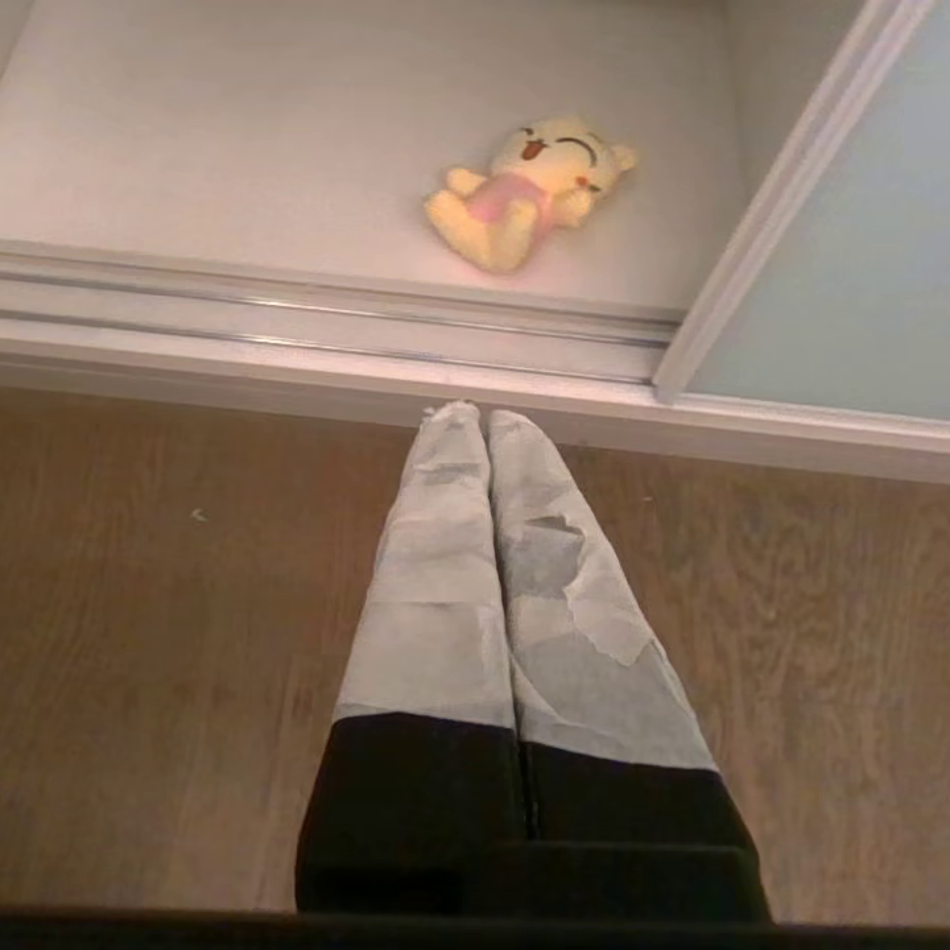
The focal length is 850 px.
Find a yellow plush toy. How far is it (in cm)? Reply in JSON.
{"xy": [558, 166], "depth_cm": 73.7}
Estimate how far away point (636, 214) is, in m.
0.818
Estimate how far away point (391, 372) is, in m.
0.742
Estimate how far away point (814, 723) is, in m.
0.711
